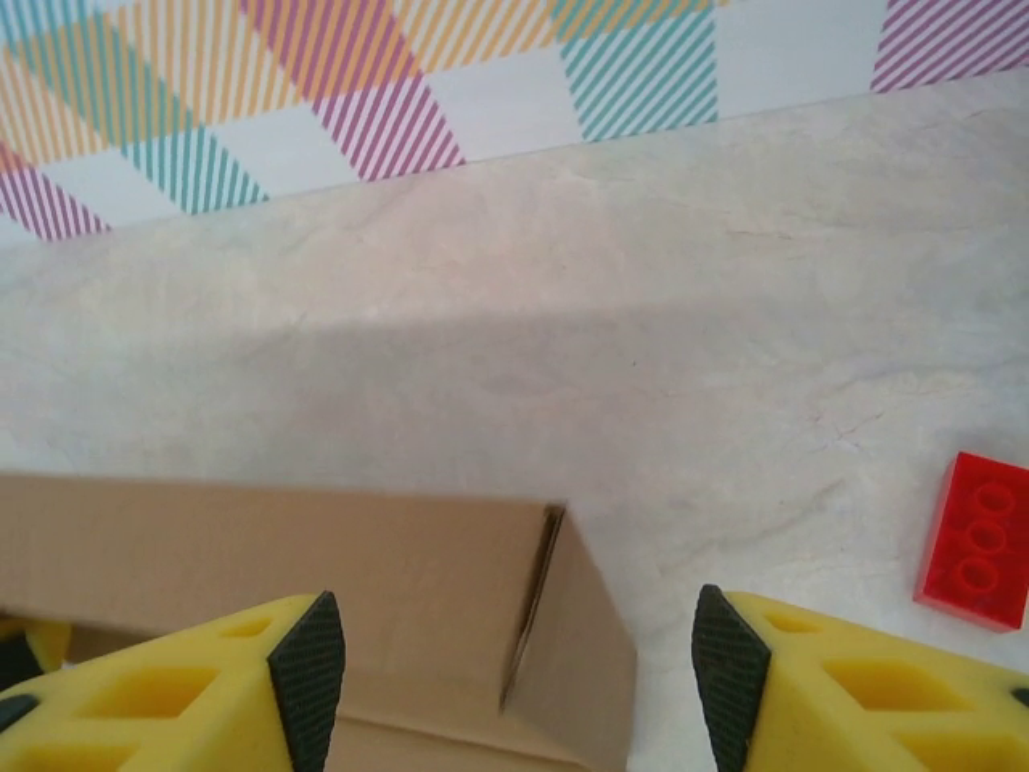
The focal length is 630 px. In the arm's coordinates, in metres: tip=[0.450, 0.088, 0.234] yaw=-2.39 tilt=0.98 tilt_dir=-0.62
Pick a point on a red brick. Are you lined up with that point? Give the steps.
Red brick: pixel (973, 539)
Spot straight below the gripper: (658, 692)
Error right in the picture ~ 0.131 m
Error up in the picture ~ 0.051 m
Picture right, in the arm's axes = (cos(yaw), sin(yaw)) = (cos(-2.39), sin(-2.39)) = (-0.731, -0.683)
Picture up, in the arm's axes = (-sin(yaw), cos(yaw)) = (0.683, -0.731)
Move = error right * picture right + error up * picture up = 0.131 * (-0.731, -0.683) + 0.051 * (0.683, -0.731) = (-0.061, -0.127) m
Target = tip + move = (0.450, 0.088) + (-0.061, -0.127) = (0.389, -0.039) m
Distance to move = sqrt((-0.061)**2 + (-0.127)**2) = 0.141 m
Lined up (within 0.02 m)? 0.141 >= 0.02, so no
